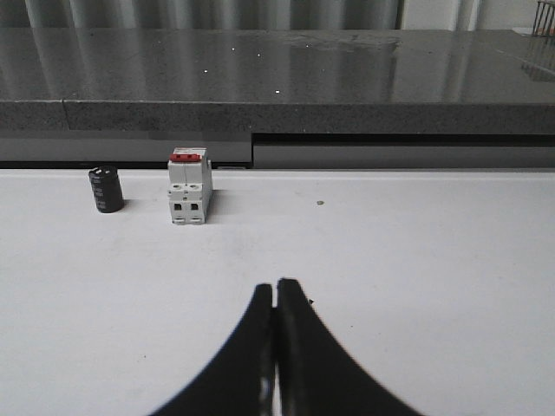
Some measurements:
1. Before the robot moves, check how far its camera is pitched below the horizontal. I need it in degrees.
31 degrees
